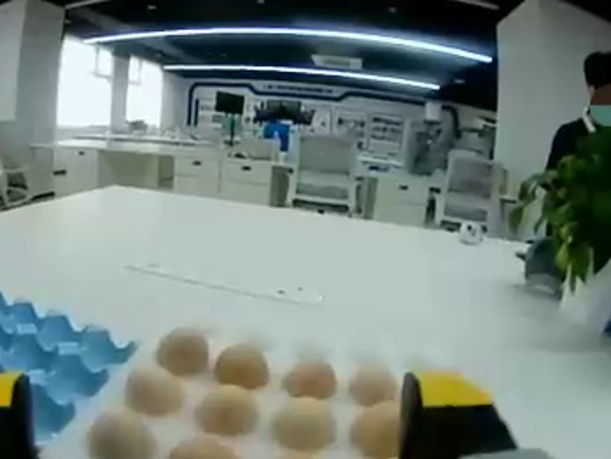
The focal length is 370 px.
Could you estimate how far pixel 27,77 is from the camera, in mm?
2989 mm.
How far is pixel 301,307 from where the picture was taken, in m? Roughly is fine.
0.47 m.
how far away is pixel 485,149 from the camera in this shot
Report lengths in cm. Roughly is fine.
574 cm.
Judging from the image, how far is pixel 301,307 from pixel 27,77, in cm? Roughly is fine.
434 cm.
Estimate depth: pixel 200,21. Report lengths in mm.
4474 mm.
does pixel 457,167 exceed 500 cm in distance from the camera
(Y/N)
N.
